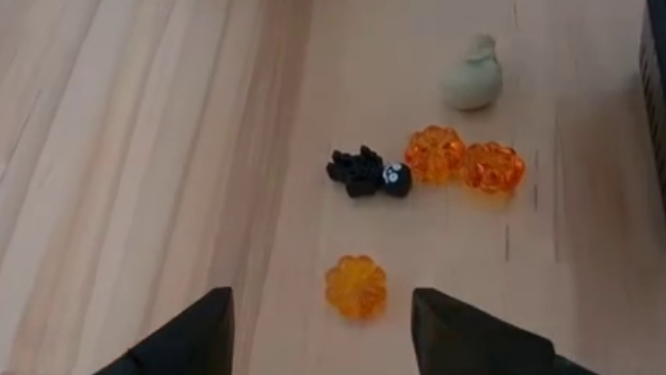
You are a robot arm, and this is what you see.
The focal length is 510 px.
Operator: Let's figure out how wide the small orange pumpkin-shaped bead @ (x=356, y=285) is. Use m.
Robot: 0.022 metres.
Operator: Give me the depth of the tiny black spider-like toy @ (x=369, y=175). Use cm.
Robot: 20.6 centimetres.
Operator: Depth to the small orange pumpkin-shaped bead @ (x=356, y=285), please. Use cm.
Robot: 18.5 centimetres.
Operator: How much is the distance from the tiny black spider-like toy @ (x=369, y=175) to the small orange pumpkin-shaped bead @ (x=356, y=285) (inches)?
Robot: 1.9 inches.
